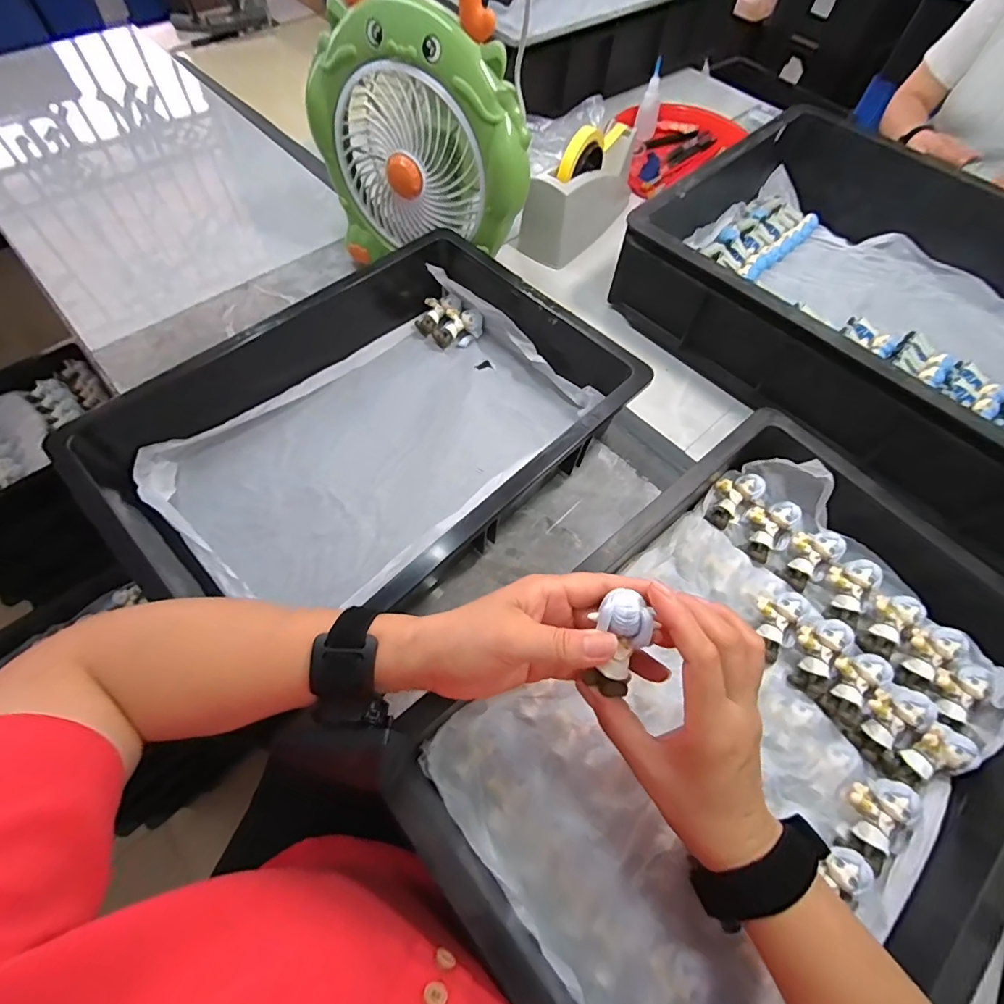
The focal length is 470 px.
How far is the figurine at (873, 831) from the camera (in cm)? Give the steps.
Edge pixels: (902, 782), (852, 849)
True span ≈ 6.0 cm
Span in the image = √((902 − 852)² + (849 − 782)²) = 84 px
Distance from the camera = focal length × true span ÷ span in the image = 470 × 6.0 ÷ 84 = 33.6 cm
